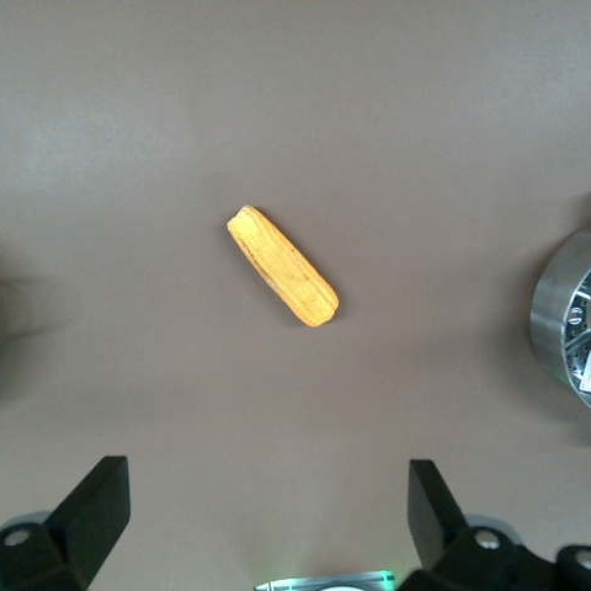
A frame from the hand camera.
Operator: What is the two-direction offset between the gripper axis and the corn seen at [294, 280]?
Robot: The gripper should go 4 mm to the right and 37 mm up.
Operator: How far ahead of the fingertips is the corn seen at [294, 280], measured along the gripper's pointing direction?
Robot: Looks like 358 mm.
